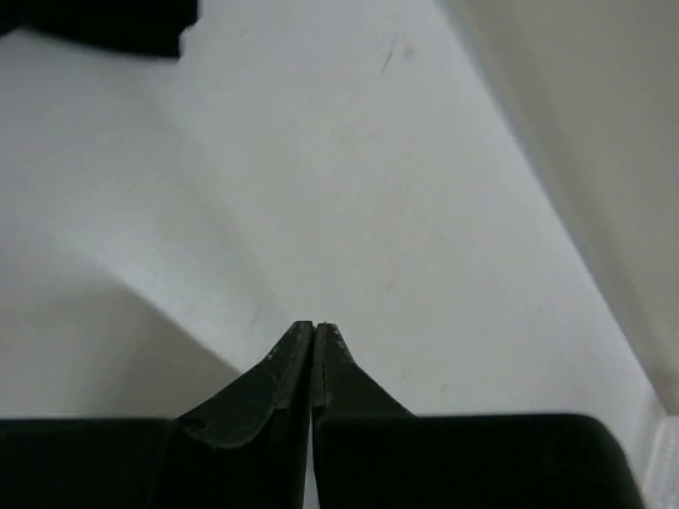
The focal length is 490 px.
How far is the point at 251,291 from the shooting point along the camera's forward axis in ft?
0.774

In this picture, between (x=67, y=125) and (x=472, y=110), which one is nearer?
(x=67, y=125)

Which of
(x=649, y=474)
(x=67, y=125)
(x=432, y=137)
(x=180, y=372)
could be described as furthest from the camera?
(x=649, y=474)

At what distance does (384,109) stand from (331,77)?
0.042 m

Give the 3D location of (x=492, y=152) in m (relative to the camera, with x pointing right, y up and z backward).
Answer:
(0.115, 0.076, -0.373)

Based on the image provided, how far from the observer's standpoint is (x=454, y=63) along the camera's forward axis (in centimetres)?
34.0

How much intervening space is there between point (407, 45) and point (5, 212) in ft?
0.788

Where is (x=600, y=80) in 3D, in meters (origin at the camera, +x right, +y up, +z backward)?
(0.187, 0.124, -0.359)

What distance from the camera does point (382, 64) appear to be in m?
0.294

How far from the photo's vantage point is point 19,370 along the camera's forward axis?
172 mm

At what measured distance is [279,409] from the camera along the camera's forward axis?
80 millimetres

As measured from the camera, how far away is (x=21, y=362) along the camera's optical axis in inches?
6.78

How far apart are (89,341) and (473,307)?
10.30 inches

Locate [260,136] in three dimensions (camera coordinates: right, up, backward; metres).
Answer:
(-0.038, 0.057, -0.239)

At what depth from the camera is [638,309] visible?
1.839ft

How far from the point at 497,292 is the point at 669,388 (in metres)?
0.452

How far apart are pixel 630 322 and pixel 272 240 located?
1.657 ft

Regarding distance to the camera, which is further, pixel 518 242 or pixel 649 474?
pixel 649 474

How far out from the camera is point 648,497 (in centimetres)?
61.5

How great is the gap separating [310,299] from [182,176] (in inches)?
3.60

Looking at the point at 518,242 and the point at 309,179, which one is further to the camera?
the point at 518,242

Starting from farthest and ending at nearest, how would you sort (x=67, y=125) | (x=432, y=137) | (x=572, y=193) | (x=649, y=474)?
(x=649, y=474)
(x=572, y=193)
(x=432, y=137)
(x=67, y=125)

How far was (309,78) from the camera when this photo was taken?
0.849 feet
